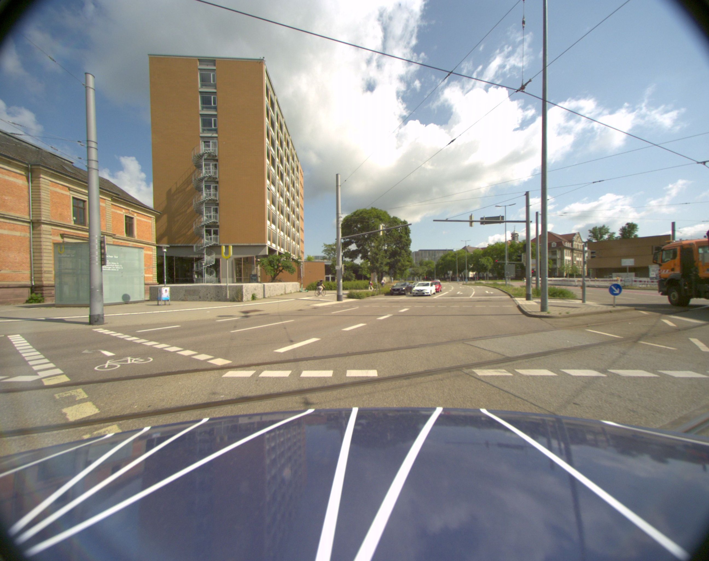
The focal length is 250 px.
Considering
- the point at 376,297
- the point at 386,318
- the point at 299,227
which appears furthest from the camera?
the point at 299,227

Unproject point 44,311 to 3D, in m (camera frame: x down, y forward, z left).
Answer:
(1.65, 14.64, 18.31)

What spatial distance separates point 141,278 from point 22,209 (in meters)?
10.7

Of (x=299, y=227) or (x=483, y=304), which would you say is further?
(x=299, y=227)

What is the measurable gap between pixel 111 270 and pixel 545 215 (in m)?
25.3

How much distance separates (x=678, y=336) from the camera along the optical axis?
680 cm

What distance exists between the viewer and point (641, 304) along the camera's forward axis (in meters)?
14.6

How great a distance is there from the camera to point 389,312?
1296 cm

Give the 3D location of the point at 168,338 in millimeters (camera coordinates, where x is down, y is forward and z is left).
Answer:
(1782, 8056, 6056)

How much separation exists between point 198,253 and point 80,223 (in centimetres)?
1815

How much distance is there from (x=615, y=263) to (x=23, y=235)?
73.1 meters

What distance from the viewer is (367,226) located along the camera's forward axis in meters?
60.7

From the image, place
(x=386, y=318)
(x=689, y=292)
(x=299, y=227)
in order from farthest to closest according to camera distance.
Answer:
(x=299, y=227) → (x=689, y=292) → (x=386, y=318)

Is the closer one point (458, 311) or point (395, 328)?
point (395, 328)

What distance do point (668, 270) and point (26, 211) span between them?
4299 centimetres

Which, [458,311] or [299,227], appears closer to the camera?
[458,311]

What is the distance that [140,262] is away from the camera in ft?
62.6

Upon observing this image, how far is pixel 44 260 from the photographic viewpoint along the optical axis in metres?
20.0

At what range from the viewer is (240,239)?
135 ft

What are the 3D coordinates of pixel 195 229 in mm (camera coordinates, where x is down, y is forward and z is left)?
(-8176, 38099, 24530)

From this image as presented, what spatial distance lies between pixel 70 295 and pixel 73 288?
54cm

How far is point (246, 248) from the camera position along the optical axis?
41.5m

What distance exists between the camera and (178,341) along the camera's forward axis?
24.9 ft
